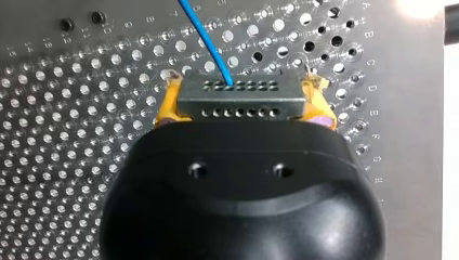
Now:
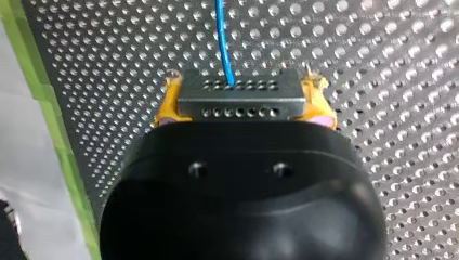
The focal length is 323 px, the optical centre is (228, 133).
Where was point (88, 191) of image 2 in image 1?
out of view
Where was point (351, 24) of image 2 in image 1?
[38, 174]
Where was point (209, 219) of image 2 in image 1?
on the gripper
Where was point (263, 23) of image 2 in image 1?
out of view
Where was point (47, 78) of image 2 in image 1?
out of view
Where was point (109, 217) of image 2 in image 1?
on the gripper
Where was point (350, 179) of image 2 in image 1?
on the gripper
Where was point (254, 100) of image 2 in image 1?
moved
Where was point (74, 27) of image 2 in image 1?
out of view
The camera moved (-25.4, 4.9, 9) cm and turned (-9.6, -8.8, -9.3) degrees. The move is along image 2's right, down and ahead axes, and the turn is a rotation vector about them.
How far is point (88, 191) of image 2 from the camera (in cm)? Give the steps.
Same point in image 1: out of view, so can't triangulate
Estimated depth ≈ 55.6 cm
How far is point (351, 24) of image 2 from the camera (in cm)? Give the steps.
Same point in image 1: (38, 174)
Lens distortion: small
Without the rotation = (38, 174) rotated by (9.6, 8.8, 9.3) degrees = (100, 94)
Disparity in x = 100 − 351 = -251 px
Pixels from centre = 100 − 228 = -128 px
Depth = (focal length × move right − pixels from centre × move ahead) ÷ disparity = (323 × (-25.4) − (-128) × 9) ÷ (-251) = (-8204.2 − (-1152)) ÷ (-251) = -7052.2 ÷ (-251) = 28.1 cm
